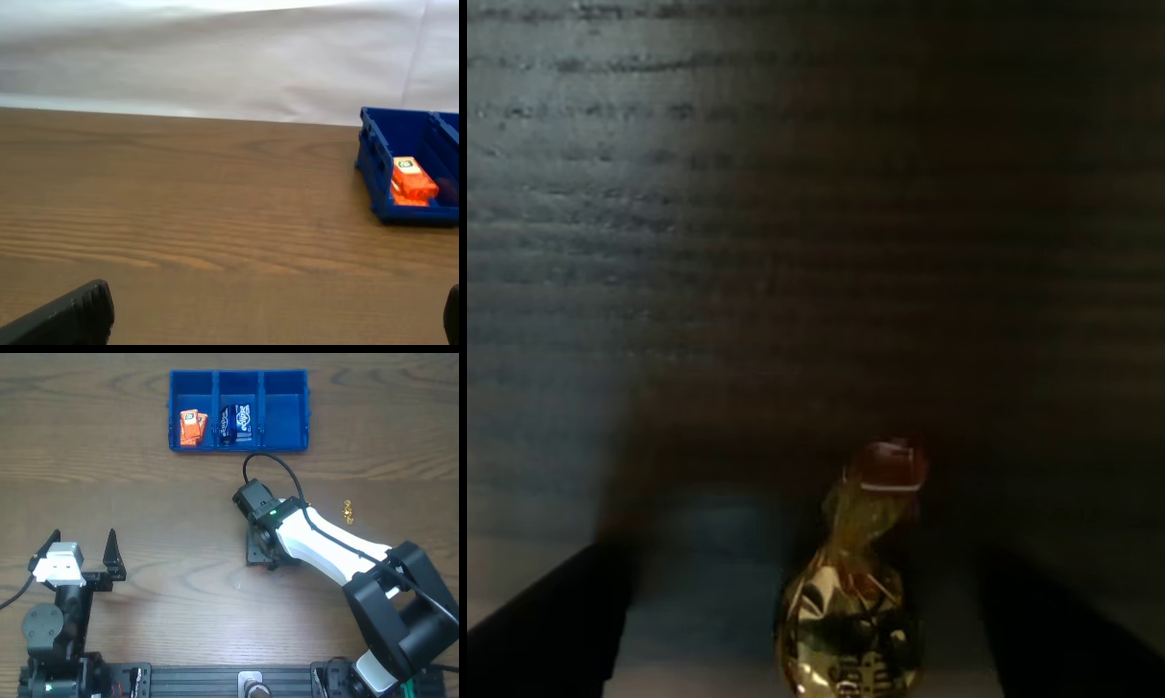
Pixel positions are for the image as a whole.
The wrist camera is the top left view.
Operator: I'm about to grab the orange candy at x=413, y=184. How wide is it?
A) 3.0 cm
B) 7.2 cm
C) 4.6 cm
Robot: C)
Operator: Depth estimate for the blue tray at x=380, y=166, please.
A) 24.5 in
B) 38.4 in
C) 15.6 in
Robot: C)
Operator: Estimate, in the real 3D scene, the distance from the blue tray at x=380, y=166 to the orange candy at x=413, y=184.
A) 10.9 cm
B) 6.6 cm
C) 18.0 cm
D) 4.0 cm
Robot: D)
